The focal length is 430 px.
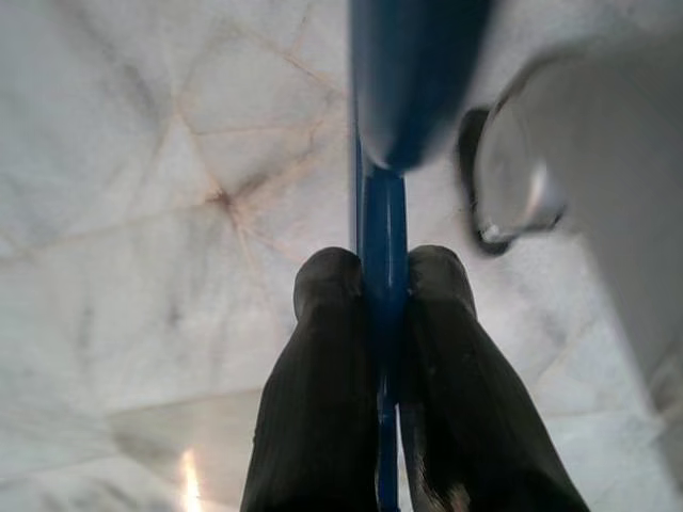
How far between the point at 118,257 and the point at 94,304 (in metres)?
0.11

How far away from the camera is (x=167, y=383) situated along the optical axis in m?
0.72

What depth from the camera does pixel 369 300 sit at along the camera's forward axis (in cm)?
8.2

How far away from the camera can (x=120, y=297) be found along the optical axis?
679 mm

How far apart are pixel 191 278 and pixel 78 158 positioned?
24.6cm

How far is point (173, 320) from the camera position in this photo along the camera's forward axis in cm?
68.1

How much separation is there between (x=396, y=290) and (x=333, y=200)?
1.687 ft

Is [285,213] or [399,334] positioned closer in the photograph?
[399,334]

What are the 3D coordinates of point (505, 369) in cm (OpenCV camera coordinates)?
(2.6, 1.8, 6.8)

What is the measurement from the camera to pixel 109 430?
0.80 meters

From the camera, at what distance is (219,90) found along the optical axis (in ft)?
1.88

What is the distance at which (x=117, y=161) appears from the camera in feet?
2.06

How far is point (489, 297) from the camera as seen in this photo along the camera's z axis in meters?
0.62

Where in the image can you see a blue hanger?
[385, 212]

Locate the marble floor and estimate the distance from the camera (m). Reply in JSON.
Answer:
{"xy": [128, 160], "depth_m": 0.627}

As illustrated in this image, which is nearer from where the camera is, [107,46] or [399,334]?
[399,334]

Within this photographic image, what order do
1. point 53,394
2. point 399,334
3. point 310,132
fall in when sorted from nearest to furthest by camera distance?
point 399,334 → point 310,132 → point 53,394

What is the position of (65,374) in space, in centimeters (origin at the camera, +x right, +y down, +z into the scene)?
(-51.0, 21.6, 78.0)

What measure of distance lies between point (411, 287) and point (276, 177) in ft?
1.75
